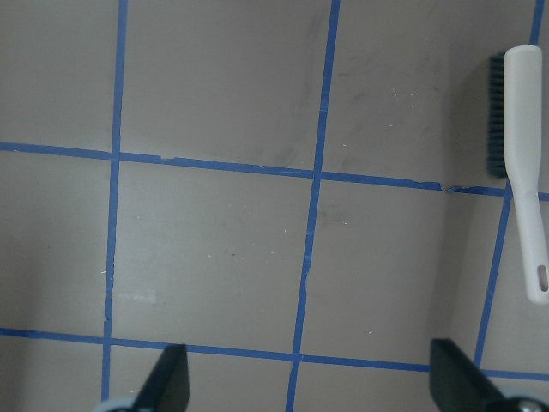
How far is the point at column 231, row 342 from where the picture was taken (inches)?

It's roughly 20.1 inches from the lens.

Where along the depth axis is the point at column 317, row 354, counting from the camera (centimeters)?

Somewhere near 51.5 centimeters.

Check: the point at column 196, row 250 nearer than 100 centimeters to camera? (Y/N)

Y

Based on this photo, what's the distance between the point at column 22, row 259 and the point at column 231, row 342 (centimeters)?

~28.0 centimeters

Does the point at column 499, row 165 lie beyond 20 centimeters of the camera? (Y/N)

Y

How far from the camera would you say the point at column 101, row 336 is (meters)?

It's 0.509 meters away.

